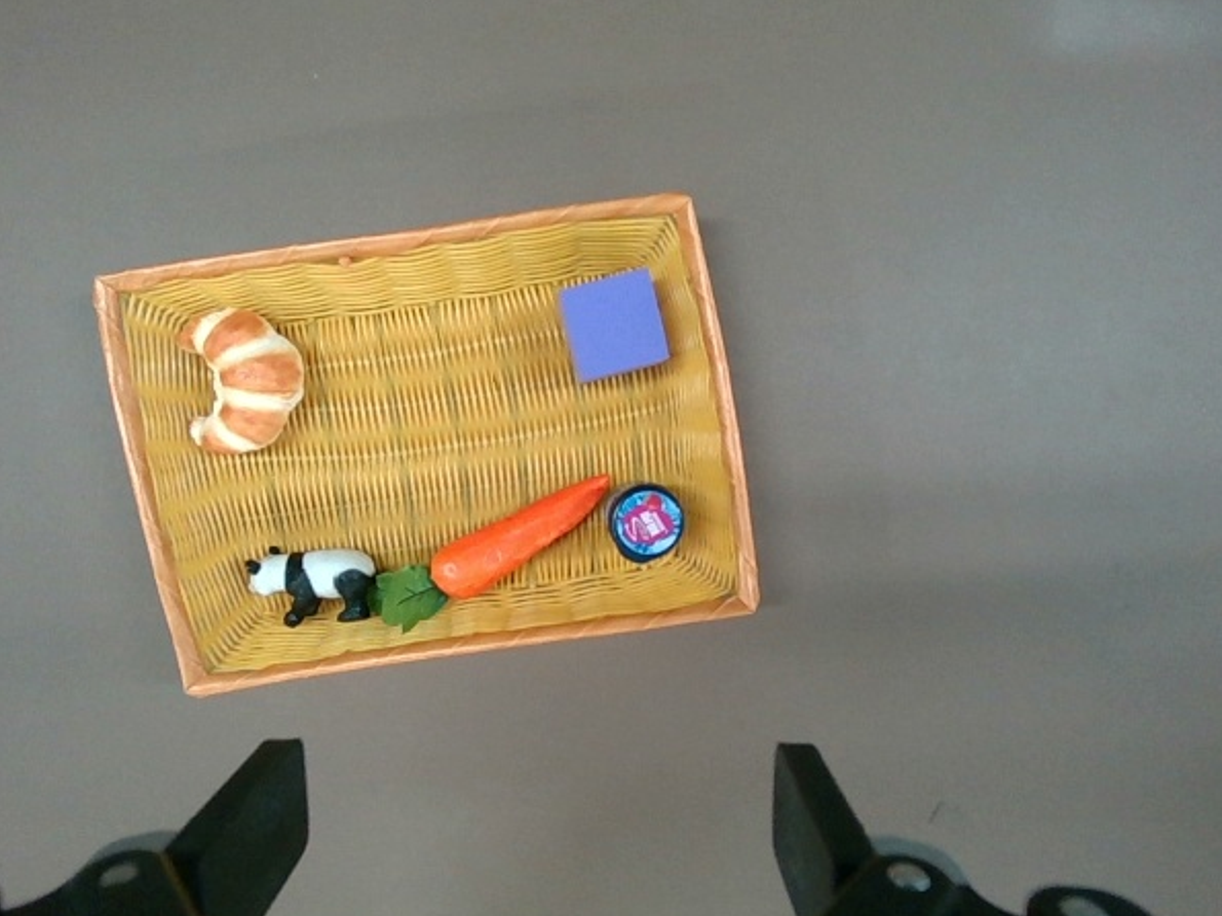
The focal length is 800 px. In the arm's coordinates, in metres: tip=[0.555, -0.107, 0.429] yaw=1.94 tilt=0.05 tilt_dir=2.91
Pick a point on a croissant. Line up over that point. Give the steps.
Croissant: at (257, 366)
Going straight down, the gripper lands at: (560, 547)
Offset right in the picture ≈ -0.198 m
Offset up in the picture ≈ 0.131 m
Picture right, in the arm's axes = (cos(yaw), sin(yaw)) = (cos(1.94), sin(1.94)) = (-0.361, 0.933)
Picture up, in the arm's axes = (-sin(yaw), cos(yaw)) = (-0.933, -0.361)
Move = offset right · picture right + offset up · picture up = -0.198 · (-0.361, 0.933) + 0.131 · (-0.933, -0.361) = (-0.051, -0.232) m
New position = tip + move = (0.555, -0.107) + (-0.051, -0.232) = (0.504, -0.339) m
Length of the move = √((-0.051)² + (-0.232)²) = 0.238 m
Lined up already (within 0.02 m)? 0.238 ≥ 0.02, so no
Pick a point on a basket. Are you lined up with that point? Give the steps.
Basket: at (444, 413)
Going straight down, the gripper lands at: (560, 547)
Offset right in the picture ≈ -0.083 m
Offset up in the picture ≈ 0.100 m
Picture right, in the arm's axes = (cos(yaw), sin(yaw)) = (cos(1.94), sin(1.94)) = (-0.361, 0.933)
Picture up, in the arm's axes = (-sin(yaw), cos(yaw)) = (-0.933, -0.361)
Move = offset right · picture right + offset up · picture up = -0.083 · (-0.361, 0.933) + 0.100 · (-0.933, -0.361) = (-0.063, -0.114) m
New position = tip + move = (0.555, -0.107) + (-0.063, -0.114) = (0.492, -0.221) m
Length of the move = √((-0.063)² + (-0.114)²) = 0.130 m
Lined up (within 0.02 m)? 0.130 ≥ 0.02, so no
